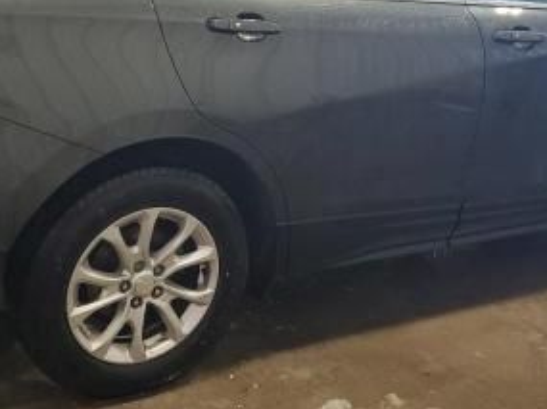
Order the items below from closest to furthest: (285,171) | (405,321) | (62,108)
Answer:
(62,108), (285,171), (405,321)

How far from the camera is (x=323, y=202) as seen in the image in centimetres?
285

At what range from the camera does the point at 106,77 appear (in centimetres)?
233

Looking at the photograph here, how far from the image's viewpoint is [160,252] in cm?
260

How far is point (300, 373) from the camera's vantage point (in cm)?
297

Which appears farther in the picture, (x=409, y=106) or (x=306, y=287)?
(x=306, y=287)

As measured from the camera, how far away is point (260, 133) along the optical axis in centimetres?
262

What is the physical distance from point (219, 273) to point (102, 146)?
1.86 feet

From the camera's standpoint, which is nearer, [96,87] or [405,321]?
[96,87]

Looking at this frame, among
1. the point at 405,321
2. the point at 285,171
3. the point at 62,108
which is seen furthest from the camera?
the point at 405,321

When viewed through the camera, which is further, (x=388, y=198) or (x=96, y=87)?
(x=388, y=198)

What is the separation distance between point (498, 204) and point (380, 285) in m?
0.58

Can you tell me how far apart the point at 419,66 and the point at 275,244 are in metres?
0.71

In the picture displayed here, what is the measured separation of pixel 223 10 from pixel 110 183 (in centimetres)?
55

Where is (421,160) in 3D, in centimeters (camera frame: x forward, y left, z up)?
(300, -47, 14)

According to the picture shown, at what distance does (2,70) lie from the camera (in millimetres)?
2214

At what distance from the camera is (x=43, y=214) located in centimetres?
241

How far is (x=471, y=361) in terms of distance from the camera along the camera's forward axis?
3.16 meters

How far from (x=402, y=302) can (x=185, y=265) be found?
3.75 feet

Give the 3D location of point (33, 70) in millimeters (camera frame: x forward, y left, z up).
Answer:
(2247, 587, 328)

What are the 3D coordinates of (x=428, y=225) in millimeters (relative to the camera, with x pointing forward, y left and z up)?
(3146, -519, -67)

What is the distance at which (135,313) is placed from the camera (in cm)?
263

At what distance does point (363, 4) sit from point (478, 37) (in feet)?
1.53
